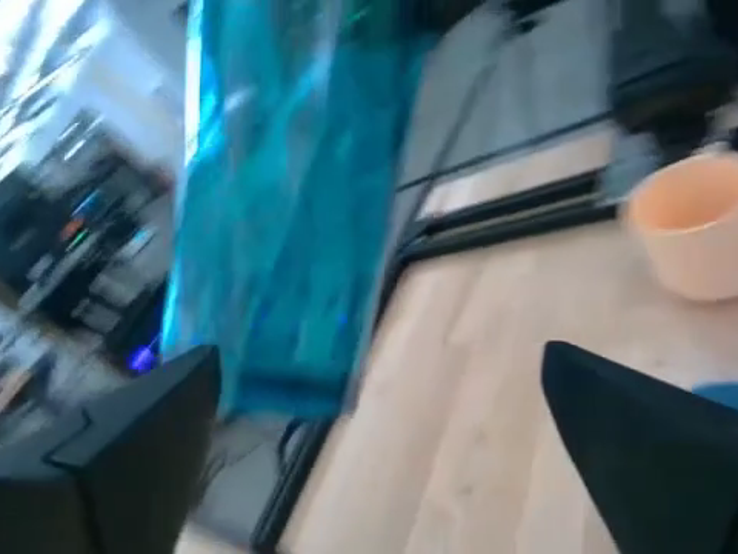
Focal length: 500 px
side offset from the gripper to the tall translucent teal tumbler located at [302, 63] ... left: 0.022 m
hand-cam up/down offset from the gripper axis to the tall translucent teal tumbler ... up: 0.066 m
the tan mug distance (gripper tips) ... 0.413 m
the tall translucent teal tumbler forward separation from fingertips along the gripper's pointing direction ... 0.075 m
